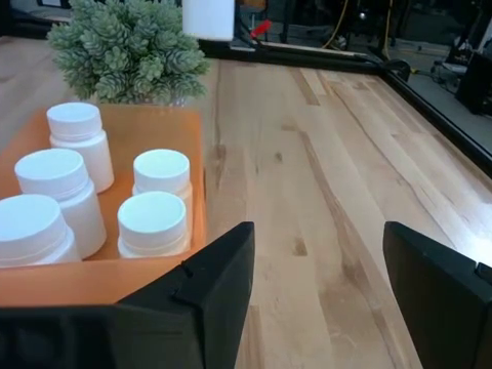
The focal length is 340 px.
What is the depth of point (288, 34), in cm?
450.8
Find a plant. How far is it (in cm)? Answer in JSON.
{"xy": [129, 59], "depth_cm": 31.4}
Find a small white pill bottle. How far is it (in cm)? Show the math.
Pixel: (152, 211)
Edges: (119, 226), (186, 222)
Span in pixels = sqrt((186 - 119)^2 + (226 - 222)^2) = 67 px
Real span: about 3.4 cm
Distance = focal length * real span / span in pixels = 340 * 3.4 / 67 = 17.3 cm
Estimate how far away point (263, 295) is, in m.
0.238
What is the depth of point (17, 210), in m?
0.171
